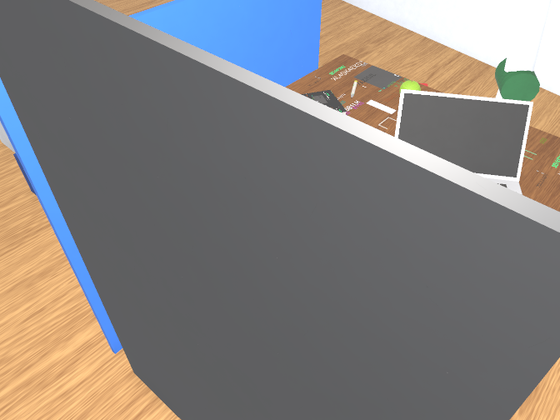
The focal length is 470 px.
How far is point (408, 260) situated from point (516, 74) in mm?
1046

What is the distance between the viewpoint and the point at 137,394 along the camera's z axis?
5.439 feet

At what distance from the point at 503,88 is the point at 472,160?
0.747 feet

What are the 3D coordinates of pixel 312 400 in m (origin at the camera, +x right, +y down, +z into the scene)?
(0.050, 0.296, 0.733)

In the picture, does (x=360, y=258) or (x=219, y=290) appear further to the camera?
(x=219, y=290)

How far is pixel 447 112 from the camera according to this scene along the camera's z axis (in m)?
1.21

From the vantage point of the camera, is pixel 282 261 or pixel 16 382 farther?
pixel 16 382

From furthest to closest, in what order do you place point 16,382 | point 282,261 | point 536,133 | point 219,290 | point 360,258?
point 16,382 > point 536,133 > point 219,290 > point 282,261 > point 360,258

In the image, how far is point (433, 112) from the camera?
3.991 ft

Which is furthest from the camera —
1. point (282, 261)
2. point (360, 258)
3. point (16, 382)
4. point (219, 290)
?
point (16, 382)

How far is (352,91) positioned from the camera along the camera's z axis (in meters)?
1.55

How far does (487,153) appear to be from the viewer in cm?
121.2

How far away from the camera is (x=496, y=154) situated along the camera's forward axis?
3.966 ft

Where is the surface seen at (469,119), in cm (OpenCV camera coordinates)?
(49.3, -23.5, 120.6)

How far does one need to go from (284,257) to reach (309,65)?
1.44 meters

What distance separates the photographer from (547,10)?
113.0cm

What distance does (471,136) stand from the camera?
47.70 inches

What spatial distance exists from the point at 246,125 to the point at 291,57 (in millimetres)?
1358

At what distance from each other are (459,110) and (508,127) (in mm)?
133

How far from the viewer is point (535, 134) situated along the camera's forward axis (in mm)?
1386

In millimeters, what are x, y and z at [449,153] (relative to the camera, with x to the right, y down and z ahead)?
(448, -148, 1226)

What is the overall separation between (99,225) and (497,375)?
0.83 meters

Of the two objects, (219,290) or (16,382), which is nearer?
(219,290)
